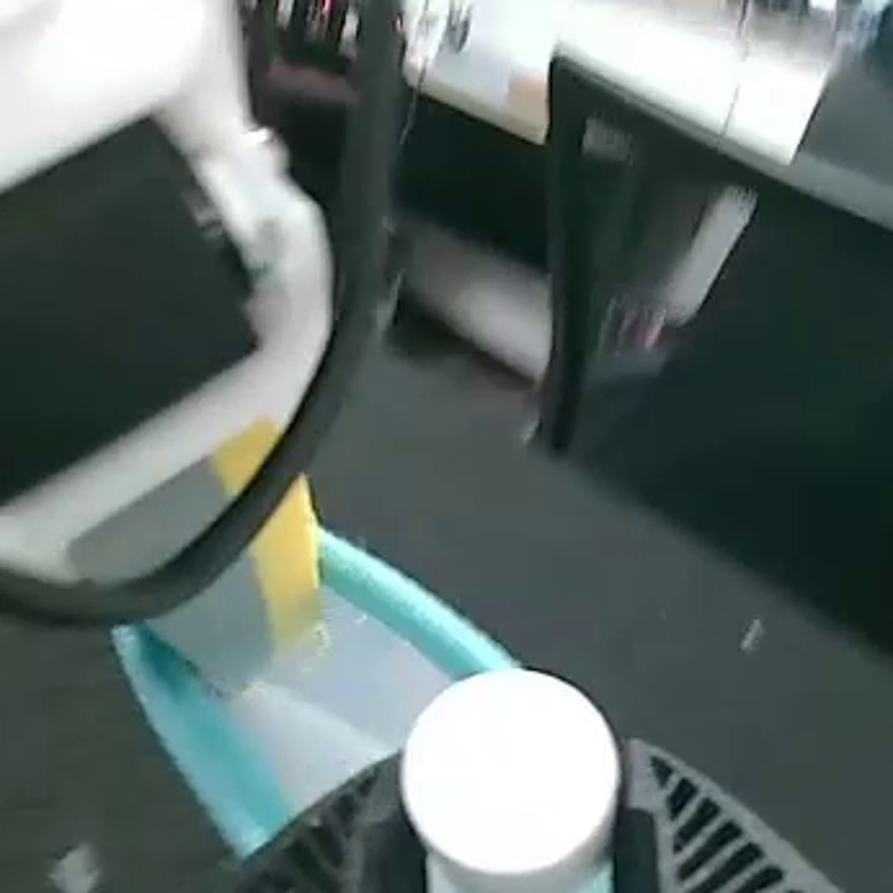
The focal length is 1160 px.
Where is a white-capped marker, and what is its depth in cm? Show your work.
Position in the image: (512, 767)
Edge pixels: (411, 824), (612, 824)
Size in the image = 612 - 411 = 201 px
Physical size ≈ 2.0 cm
Distance = focal length * physical size / size in the image = 1160 * 2.0 / 201 = 11.5 cm
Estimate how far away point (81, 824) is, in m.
0.272
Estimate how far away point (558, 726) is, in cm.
11.9
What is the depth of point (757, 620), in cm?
44.3
